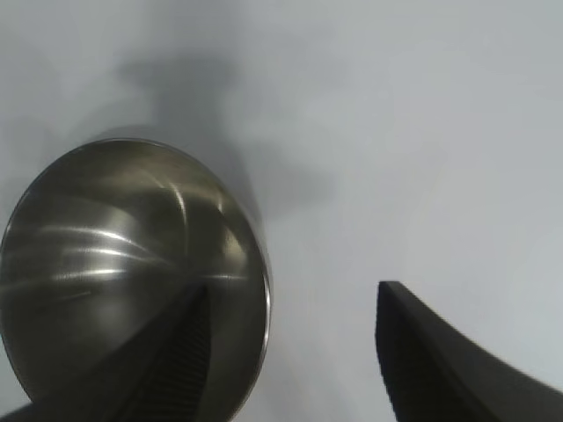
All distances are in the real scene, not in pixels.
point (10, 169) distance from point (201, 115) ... 19.0 centimeters.
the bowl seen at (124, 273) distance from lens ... 37.4 centimeters.
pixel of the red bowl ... Not visible.
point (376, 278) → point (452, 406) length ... 26.9 centimeters.
